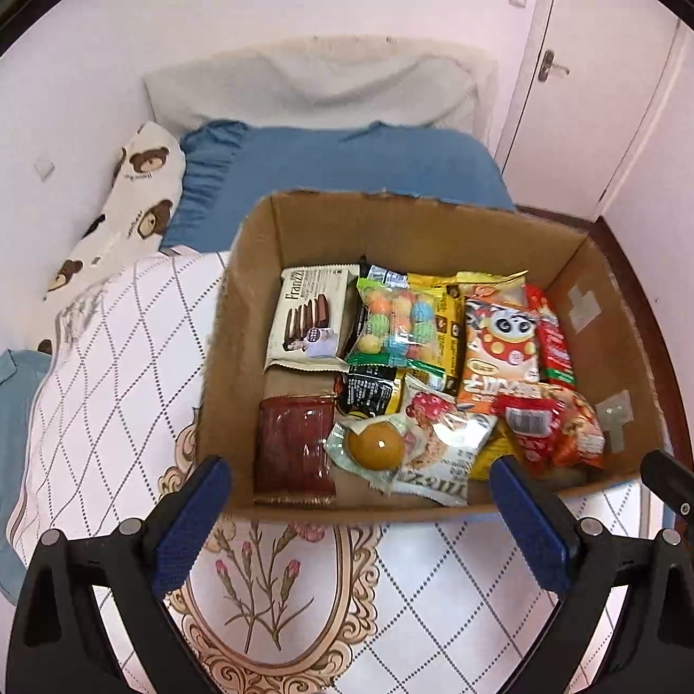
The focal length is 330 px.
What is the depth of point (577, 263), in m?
0.29
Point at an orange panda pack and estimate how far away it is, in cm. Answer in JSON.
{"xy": [499, 362], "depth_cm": 25.3}
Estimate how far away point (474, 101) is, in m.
1.04
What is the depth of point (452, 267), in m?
0.33
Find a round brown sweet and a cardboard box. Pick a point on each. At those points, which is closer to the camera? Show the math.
Round brown sweet: at (378, 449), depth ~ 23.4 cm
Cardboard box: at (404, 235), depth ~ 29.4 cm
Depths: 23.4 < 29.4
Closer: round brown sweet
